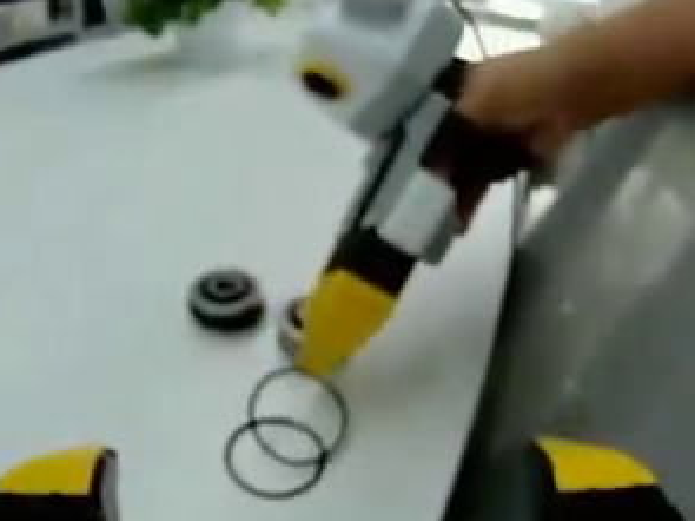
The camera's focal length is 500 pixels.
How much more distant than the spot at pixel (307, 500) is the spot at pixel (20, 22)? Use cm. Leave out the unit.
172.3
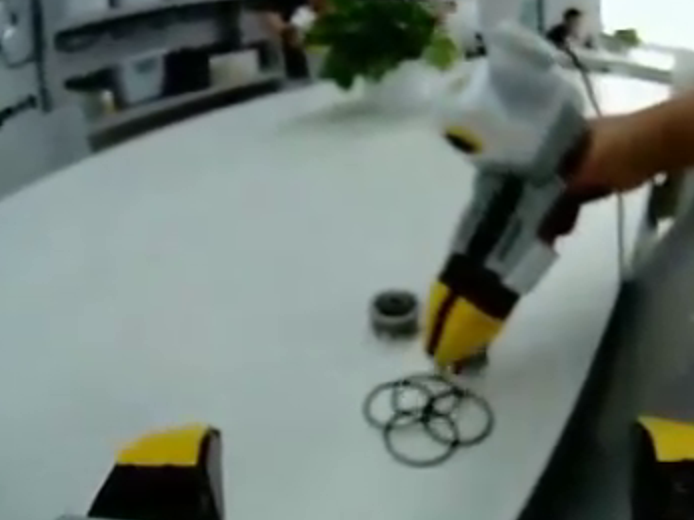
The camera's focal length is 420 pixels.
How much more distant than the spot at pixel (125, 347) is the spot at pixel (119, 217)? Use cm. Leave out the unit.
25.6
